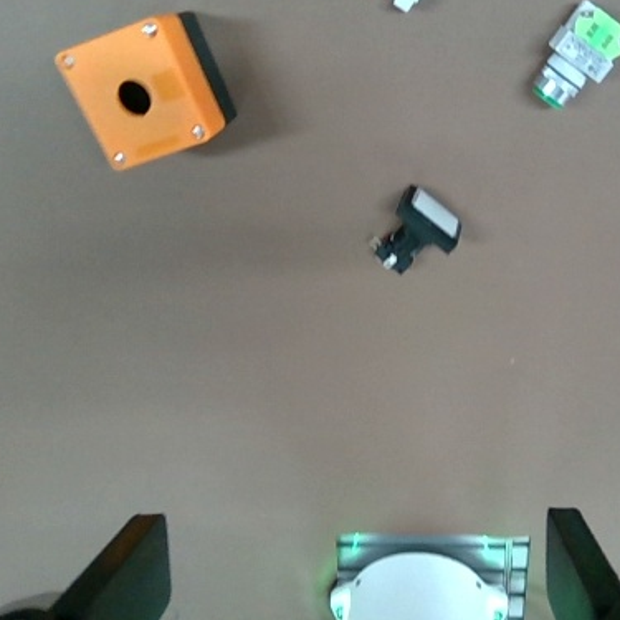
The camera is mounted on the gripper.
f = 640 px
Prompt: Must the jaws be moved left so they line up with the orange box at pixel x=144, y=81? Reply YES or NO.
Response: YES

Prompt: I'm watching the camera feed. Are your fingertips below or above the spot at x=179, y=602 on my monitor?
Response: Above.

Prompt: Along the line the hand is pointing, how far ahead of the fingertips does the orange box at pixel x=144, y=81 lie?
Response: Approximately 23.6 centimetres.

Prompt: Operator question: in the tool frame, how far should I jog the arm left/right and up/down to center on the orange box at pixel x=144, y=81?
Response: Left 14.5 centimetres, up 16.4 centimetres.

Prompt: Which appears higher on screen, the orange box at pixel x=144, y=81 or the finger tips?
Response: The orange box at pixel x=144, y=81.

